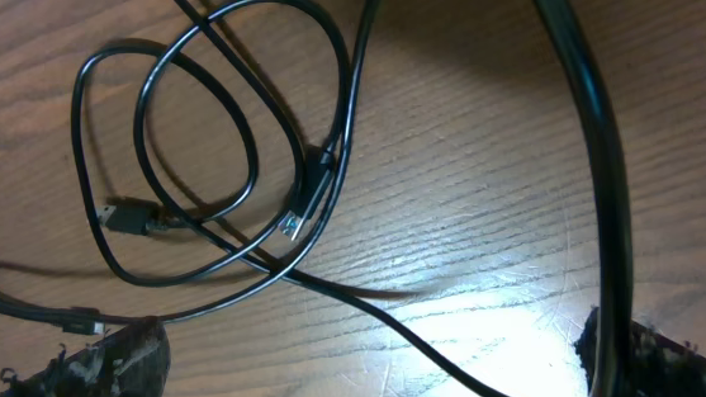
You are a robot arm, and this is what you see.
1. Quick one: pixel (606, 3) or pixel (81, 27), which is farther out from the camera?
pixel (81, 27)
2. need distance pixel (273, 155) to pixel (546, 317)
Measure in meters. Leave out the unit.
0.149
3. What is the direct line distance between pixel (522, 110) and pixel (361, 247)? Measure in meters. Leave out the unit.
0.094
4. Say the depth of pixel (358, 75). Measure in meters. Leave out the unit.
0.180
